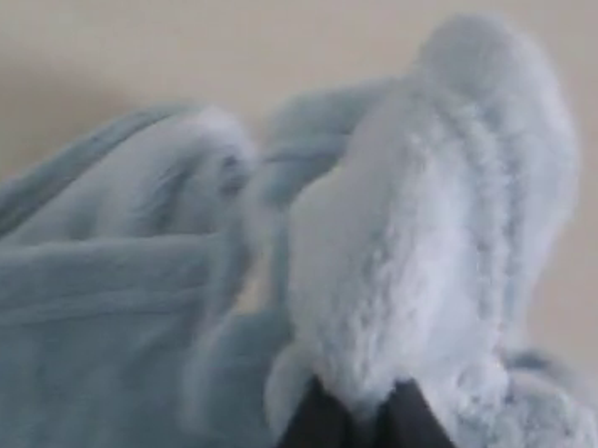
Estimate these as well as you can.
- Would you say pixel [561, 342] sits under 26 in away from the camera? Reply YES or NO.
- YES.
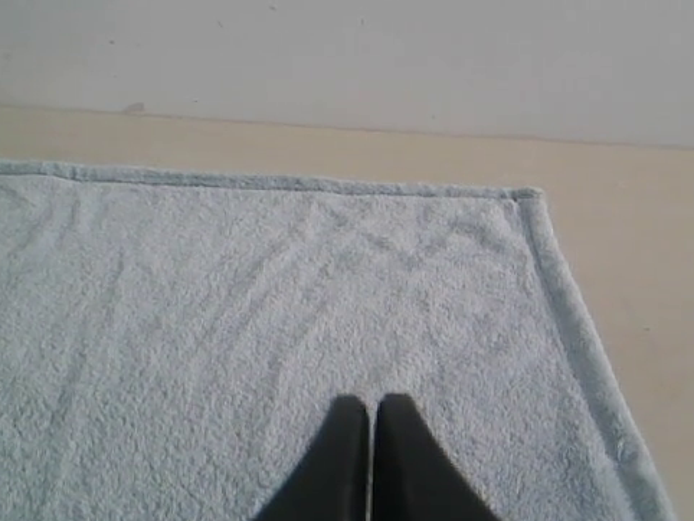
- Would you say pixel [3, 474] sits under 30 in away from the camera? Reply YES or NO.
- YES.
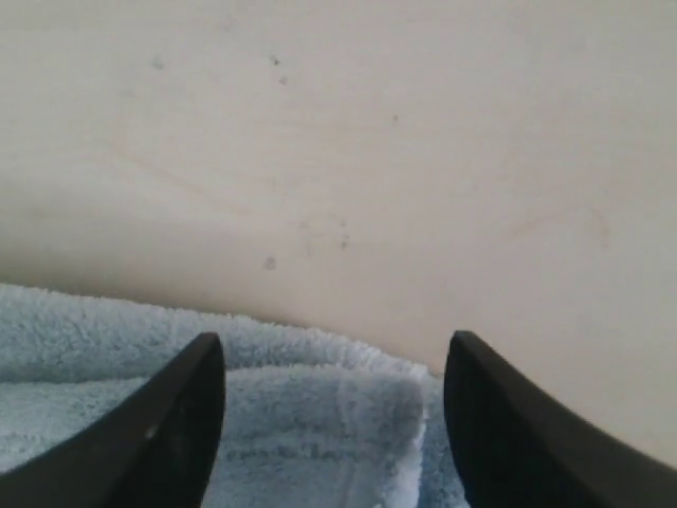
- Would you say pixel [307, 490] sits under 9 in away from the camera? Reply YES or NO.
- YES.
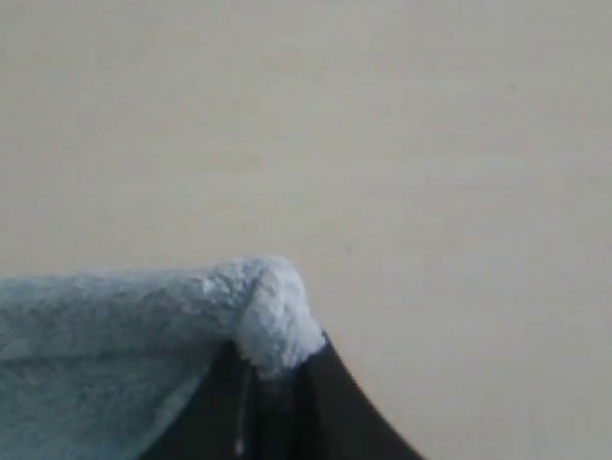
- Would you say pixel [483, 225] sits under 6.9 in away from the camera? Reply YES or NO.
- NO.
